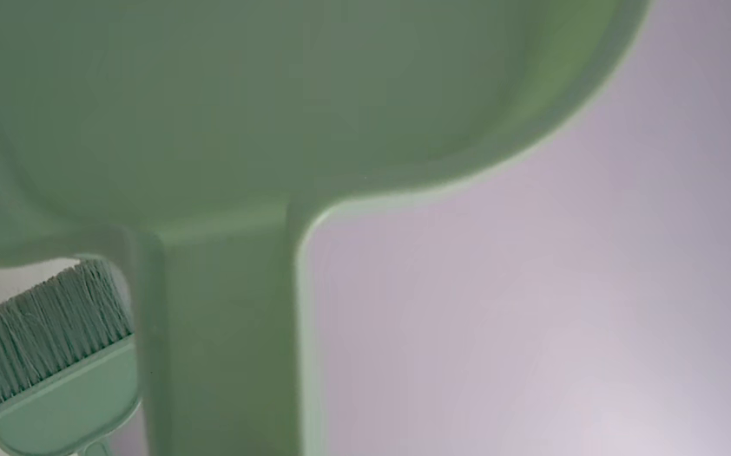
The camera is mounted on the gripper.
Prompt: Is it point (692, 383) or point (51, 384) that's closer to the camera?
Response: point (51, 384)

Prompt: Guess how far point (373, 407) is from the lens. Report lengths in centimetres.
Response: 81.3 centimeters

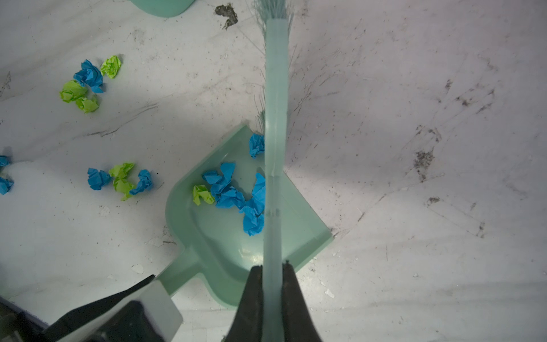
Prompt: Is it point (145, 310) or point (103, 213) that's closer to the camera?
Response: point (145, 310)

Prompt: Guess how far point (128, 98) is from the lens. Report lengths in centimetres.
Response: 24.9 centimeters

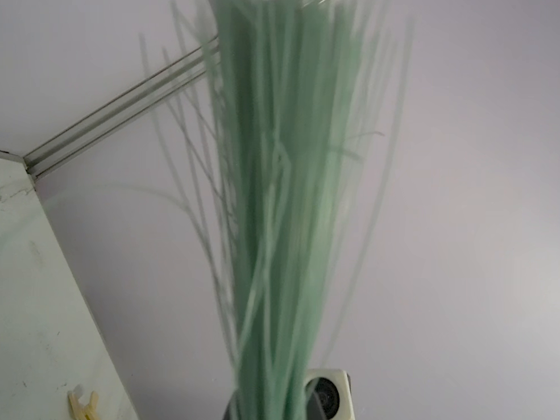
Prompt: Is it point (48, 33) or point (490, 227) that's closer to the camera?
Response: point (48, 33)

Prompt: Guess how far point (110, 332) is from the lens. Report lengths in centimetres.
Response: 62.6 centimeters

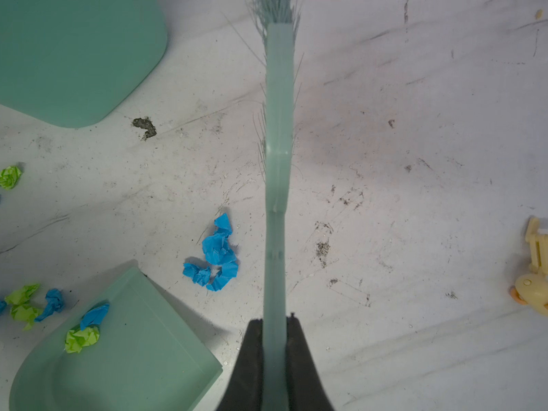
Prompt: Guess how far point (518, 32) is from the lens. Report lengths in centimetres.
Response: 29.8 centimeters

